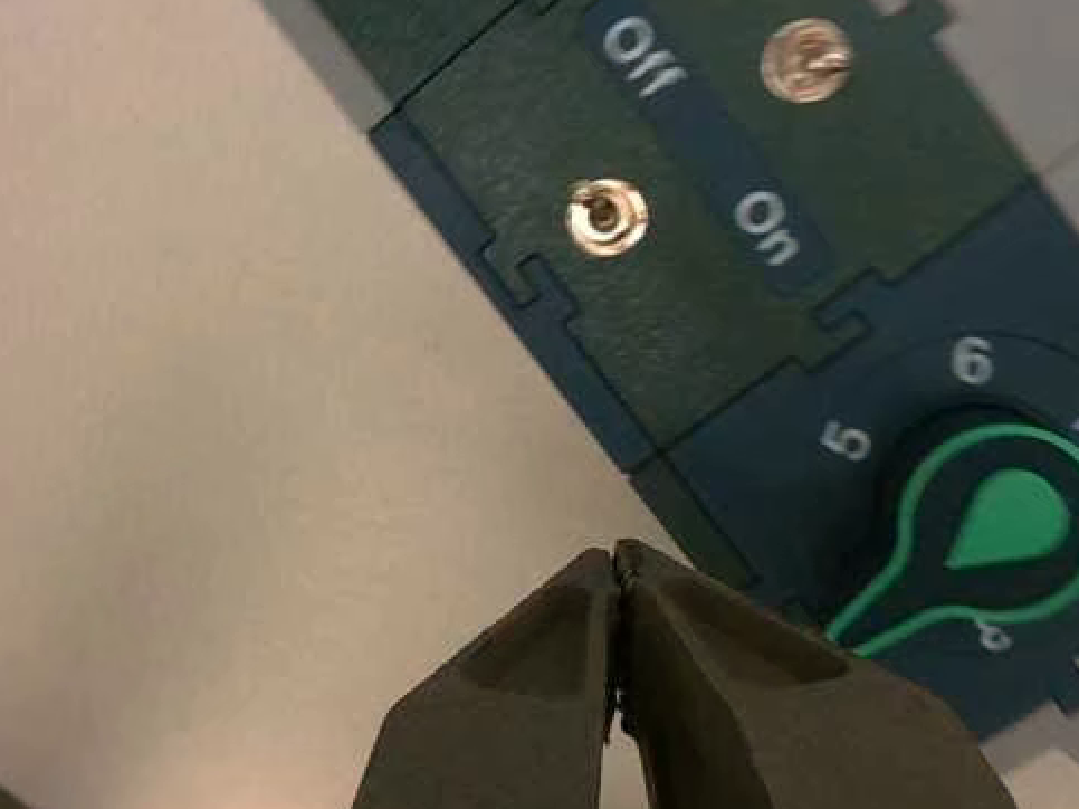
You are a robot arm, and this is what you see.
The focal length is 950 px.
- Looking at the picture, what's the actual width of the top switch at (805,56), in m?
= 0.019
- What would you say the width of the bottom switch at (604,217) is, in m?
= 0.018
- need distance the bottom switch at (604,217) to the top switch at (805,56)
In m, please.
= 0.054
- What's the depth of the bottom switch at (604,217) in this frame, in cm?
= 21.2
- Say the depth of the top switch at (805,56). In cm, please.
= 20.1
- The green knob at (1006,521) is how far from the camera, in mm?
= 189
